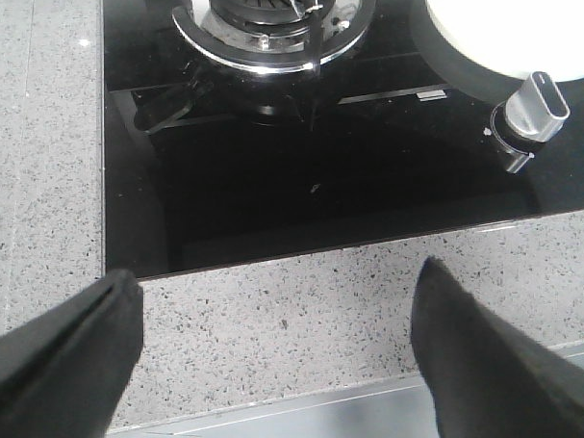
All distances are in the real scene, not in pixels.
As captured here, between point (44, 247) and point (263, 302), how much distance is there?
0.149m

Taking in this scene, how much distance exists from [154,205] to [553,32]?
1.149ft

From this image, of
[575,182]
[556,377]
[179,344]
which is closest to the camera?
[556,377]

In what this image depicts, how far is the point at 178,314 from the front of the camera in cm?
29.7

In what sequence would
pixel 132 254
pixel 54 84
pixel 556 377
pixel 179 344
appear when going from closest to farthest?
1. pixel 556 377
2. pixel 179 344
3. pixel 132 254
4. pixel 54 84

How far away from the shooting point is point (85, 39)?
39.2 centimetres

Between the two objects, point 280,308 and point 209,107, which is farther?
point 209,107

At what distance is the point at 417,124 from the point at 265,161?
0.120m

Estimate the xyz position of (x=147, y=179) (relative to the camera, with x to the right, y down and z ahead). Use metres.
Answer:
(-0.103, -0.028, 0.335)

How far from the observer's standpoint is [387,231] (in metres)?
0.323

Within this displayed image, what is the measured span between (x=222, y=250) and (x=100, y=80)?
17.9cm

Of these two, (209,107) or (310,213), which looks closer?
(310,213)

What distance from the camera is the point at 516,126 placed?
34.3cm

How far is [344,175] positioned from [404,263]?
7.5 cm

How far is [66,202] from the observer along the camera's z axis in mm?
328

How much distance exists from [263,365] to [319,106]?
195 millimetres

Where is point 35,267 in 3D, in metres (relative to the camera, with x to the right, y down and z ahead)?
(-0.166, 0.031, 0.308)

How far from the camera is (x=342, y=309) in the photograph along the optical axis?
0.994 feet

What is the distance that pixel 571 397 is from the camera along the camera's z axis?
0.222 ft

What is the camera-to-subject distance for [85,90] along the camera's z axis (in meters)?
0.369

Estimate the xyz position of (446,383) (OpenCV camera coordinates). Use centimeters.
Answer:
(3.1, 3.3, 9.7)

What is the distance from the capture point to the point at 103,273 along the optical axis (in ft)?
1.004
